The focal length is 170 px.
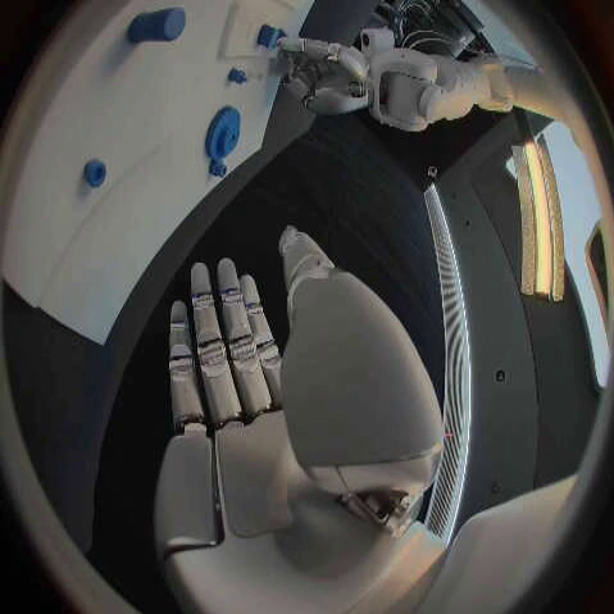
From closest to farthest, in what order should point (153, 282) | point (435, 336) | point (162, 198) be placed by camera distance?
point (162, 198)
point (153, 282)
point (435, 336)

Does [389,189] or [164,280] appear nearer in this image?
[164,280]

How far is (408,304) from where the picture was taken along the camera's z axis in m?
1.033

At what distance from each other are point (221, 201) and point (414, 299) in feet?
4.022

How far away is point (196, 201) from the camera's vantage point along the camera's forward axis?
20.6 centimetres

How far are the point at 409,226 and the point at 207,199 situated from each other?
171.0 centimetres

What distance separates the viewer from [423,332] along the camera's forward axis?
40.41 inches

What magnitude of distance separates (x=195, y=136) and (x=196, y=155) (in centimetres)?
2.4

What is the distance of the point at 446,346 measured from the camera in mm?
1080

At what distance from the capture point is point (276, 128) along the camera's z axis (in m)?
0.347

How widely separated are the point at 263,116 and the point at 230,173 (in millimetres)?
110

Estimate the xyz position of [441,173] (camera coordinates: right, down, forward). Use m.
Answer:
(2.003, -1.575, 1.810)

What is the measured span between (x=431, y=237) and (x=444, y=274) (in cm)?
48.2

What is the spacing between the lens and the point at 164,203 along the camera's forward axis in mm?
141

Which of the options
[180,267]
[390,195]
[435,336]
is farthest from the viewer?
[390,195]

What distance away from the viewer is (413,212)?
1605 millimetres

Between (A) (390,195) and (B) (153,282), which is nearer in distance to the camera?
(B) (153,282)

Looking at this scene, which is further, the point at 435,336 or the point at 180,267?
the point at 435,336

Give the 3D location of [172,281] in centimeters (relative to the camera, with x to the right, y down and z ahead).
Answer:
(-24.1, -3.7, 25.2)

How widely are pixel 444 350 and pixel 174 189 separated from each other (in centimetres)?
159.7

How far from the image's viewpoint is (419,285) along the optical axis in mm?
1175

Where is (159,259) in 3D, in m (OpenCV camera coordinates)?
(-0.216, -0.056, 0.194)

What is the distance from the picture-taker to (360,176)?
1292 millimetres
